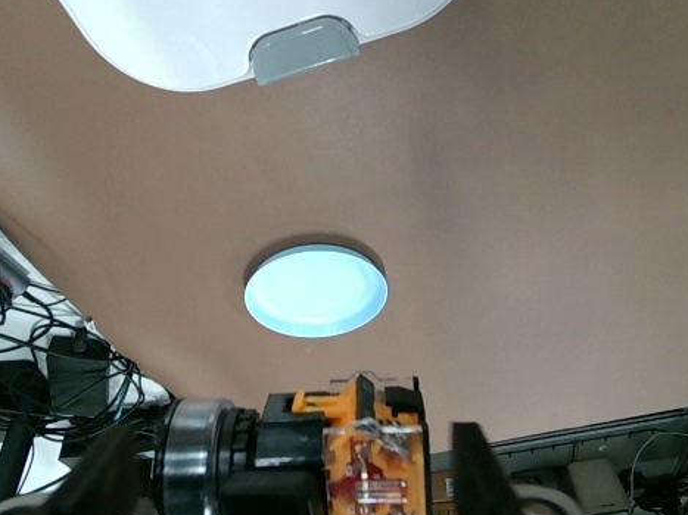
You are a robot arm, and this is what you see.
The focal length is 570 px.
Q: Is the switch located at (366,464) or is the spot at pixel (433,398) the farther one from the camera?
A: In this photo, of the switch located at (366,464) and the spot at pixel (433,398), the more distant one is the spot at pixel (433,398).
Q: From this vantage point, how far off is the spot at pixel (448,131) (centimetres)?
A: Measured from the camera, the spot at pixel (448,131) is 57.3 centimetres away.
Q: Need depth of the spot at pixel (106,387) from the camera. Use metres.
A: The spot at pixel (106,387) lies at roughly 0.885 metres from the camera.
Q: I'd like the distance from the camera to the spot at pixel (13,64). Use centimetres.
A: Seen from the camera, the spot at pixel (13,64) lies at a depth of 48.0 centimetres.
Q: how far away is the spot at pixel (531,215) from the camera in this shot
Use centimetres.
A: The z-distance from the camera to the spot at pixel (531,215) is 67.5 centimetres.
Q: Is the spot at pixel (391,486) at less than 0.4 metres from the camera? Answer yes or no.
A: yes
